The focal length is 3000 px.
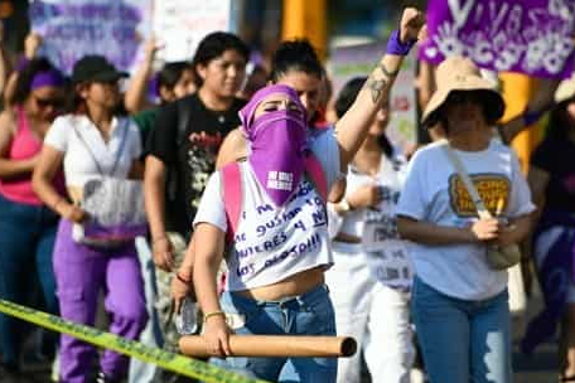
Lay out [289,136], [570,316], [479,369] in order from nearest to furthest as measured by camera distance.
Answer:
[289,136] → [479,369] → [570,316]

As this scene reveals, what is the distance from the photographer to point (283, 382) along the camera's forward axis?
982 cm

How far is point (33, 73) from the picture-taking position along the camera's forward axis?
52.8 ft

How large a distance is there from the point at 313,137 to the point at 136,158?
15.8 ft

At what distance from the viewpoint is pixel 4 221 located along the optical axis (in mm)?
16436

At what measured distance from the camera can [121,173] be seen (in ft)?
48.6

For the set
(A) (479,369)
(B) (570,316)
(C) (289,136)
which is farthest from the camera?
(B) (570,316)

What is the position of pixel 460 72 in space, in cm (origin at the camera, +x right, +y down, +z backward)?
(70, -48, -1217)

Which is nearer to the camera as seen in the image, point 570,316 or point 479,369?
point 479,369

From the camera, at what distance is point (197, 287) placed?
383 inches

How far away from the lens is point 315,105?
36.5 ft

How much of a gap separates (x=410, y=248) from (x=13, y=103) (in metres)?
4.11

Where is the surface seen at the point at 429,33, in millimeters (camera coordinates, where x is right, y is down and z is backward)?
(759, -847, -16064)

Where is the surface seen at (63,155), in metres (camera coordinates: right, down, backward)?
(-1.11, -0.18, -14.97)

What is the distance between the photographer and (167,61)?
678 inches

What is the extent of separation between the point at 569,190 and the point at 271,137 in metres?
5.11

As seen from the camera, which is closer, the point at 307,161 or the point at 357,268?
the point at 307,161

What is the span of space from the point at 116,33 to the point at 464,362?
7.75 meters

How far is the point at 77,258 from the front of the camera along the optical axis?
1473 centimetres

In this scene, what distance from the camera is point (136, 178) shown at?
15.0 m

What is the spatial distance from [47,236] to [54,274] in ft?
2.98

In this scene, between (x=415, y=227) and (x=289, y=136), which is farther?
(x=415, y=227)

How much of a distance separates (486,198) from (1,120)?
4.93m
